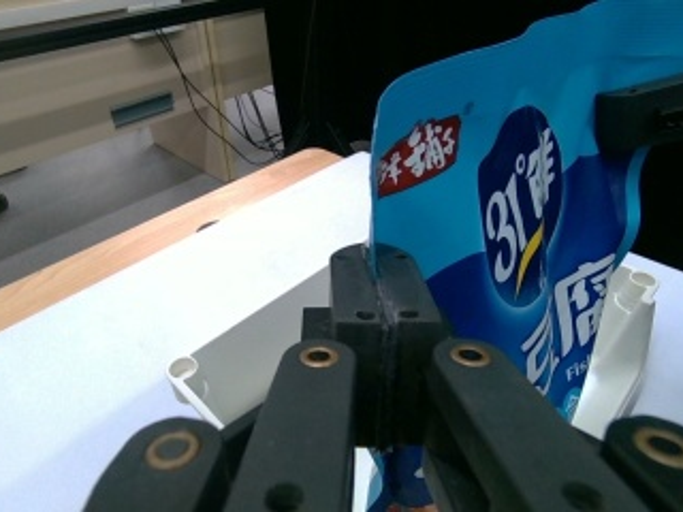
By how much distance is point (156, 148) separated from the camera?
2074 millimetres

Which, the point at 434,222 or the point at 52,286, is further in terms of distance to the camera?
the point at 52,286

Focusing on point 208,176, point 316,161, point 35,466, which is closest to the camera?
point 35,466

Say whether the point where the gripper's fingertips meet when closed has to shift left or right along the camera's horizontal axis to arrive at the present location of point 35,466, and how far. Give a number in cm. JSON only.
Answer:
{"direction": "left", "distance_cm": 21.4}

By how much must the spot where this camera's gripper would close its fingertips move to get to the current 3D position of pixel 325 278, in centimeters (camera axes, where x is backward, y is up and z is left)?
(-24.1, -1.0, 1.7)

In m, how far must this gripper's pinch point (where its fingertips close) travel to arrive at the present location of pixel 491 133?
0.06

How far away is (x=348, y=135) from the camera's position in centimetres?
161.9

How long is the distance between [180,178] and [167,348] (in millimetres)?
1607

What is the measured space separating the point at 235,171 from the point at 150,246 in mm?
1364

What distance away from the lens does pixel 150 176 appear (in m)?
1.87

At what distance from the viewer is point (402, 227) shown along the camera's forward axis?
0.378ft

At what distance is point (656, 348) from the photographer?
1.263 ft

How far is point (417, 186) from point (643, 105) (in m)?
0.11

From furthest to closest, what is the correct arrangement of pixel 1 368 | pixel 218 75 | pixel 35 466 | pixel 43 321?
1. pixel 218 75
2. pixel 43 321
3. pixel 1 368
4. pixel 35 466

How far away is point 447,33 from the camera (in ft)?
3.94

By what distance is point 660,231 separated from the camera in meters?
1.09

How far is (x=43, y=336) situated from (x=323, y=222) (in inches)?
11.79

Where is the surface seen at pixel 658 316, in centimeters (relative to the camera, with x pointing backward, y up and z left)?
(-41.4, -5.3, -27.6)

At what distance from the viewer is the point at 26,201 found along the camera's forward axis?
170.6 centimetres

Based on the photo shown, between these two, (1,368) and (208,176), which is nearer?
(1,368)

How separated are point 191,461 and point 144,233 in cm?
54.5

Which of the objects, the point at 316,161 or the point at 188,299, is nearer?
the point at 188,299

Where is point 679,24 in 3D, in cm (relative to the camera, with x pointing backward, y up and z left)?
(-16.6, 8.1, -11.8)

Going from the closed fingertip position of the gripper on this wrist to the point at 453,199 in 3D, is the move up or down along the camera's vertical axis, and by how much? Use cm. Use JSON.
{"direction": "up", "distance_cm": 2.3}

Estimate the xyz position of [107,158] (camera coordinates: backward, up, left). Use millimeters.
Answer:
(-1997, 430, 1035)

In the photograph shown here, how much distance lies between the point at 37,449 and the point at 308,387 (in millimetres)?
347

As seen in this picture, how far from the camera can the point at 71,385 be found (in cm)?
35.7
